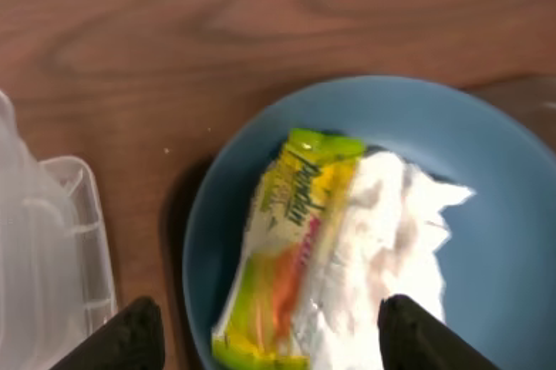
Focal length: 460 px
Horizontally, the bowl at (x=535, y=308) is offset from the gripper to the right.
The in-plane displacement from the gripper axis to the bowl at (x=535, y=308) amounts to 13.2 cm to the right and 9.3 cm down.
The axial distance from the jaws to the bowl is 9.9 cm.
